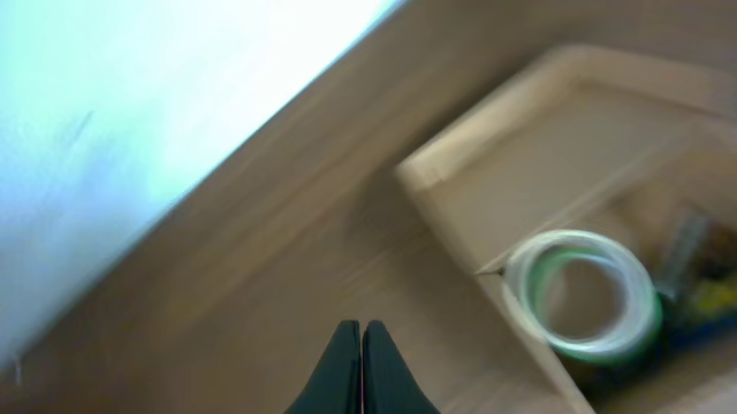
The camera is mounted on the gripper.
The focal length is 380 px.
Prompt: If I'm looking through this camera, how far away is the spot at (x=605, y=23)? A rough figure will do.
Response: approximately 15 inches

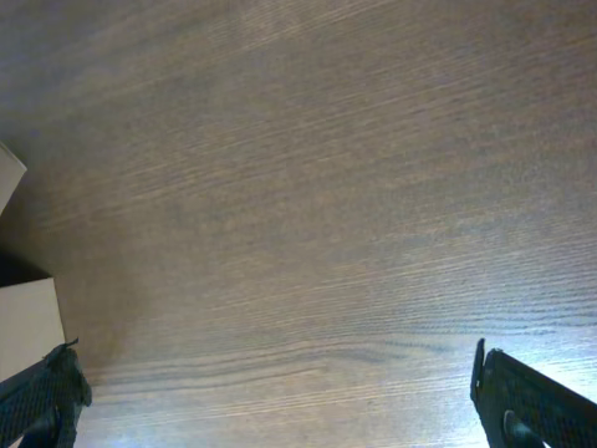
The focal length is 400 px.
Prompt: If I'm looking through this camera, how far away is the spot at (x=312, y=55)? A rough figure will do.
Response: approximately 13 inches

